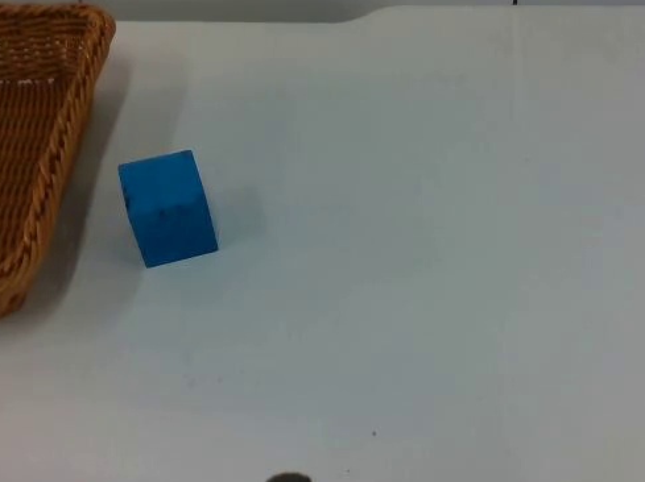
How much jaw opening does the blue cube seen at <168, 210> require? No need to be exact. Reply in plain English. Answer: Looks like 5 cm.
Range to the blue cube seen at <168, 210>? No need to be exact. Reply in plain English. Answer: I'd estimate 50 cm.
